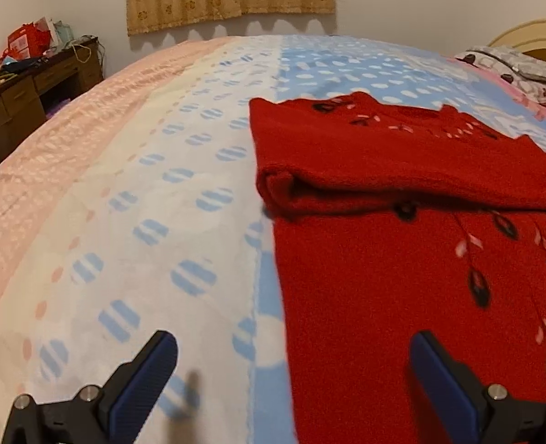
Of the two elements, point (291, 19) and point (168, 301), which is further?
point (291, 19)

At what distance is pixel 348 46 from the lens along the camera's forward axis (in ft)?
2.644

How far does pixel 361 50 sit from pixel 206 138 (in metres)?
0.747

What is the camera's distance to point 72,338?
0.128 m

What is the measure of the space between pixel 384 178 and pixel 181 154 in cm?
19.7

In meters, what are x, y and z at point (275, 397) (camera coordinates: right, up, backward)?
(0.000, -0.080, -0.110)

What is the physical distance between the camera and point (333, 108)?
32.4 centimetres

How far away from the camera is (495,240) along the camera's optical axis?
0.506ft

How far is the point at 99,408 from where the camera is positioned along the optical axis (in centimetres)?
5.4

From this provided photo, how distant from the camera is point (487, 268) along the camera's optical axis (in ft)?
0.462

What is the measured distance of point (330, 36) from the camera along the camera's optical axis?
104.7 centimetres

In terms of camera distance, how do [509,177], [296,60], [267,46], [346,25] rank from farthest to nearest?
[346,25]
[267,46]
[296,60]
[509,177]

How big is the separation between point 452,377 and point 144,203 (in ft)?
0.758

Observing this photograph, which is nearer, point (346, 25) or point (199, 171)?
point (199, 171)

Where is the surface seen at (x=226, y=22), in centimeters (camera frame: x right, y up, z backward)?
(-35.7, 146.2, -163.2)

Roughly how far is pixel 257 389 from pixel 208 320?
46 millimetres

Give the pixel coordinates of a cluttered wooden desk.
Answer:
(25,92)

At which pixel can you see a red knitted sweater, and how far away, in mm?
(428, 271), 146 mm

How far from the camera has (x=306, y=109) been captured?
31.6 centimetres
